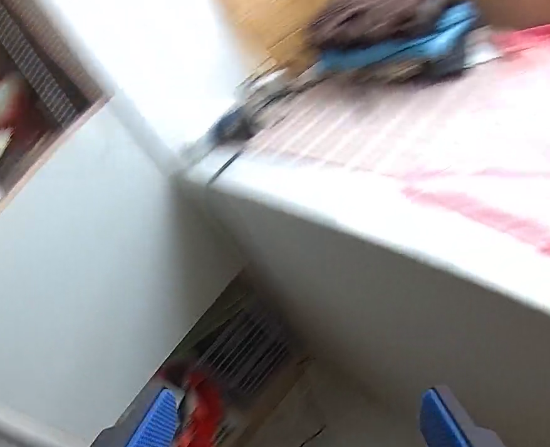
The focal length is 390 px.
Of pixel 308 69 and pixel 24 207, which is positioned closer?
pixel 24 207

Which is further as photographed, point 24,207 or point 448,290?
point 24,207

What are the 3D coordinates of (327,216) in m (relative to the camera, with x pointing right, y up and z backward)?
(0.066, 0.009, -0.481)

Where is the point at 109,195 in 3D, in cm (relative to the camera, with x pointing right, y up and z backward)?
(-30.3, 5.9, -66.2)

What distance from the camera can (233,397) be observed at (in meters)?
1.007

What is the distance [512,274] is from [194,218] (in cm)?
62.4

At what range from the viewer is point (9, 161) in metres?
0.602

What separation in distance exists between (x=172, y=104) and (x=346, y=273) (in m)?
0.447

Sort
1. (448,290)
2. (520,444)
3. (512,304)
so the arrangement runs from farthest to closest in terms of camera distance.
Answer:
(520,444) > (448,290) > (512,304)

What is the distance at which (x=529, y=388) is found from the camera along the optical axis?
376mm

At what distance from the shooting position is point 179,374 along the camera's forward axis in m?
0.910

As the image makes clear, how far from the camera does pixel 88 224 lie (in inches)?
25.42

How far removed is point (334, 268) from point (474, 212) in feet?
0.760

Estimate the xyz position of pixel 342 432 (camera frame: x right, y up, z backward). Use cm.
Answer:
(19.0, -59.3, -97.0)

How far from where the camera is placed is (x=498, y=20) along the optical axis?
644mm

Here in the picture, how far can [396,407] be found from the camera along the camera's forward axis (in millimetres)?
914

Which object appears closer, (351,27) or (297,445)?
(351,27)

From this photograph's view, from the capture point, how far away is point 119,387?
754 millimetres

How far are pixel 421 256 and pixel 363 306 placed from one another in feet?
0.736

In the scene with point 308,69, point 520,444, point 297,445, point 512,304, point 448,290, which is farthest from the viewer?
point 297,445

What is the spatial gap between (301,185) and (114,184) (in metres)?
0.351

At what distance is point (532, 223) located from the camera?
0.339 meters

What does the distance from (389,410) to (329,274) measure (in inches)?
24.40
